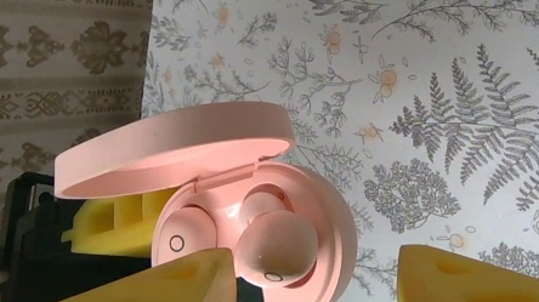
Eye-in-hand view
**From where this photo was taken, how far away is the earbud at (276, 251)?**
10.0 cm.

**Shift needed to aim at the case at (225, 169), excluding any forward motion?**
Left by 2.2 cm / up by 0.3 cm.

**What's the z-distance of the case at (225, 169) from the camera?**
11.9 cm.

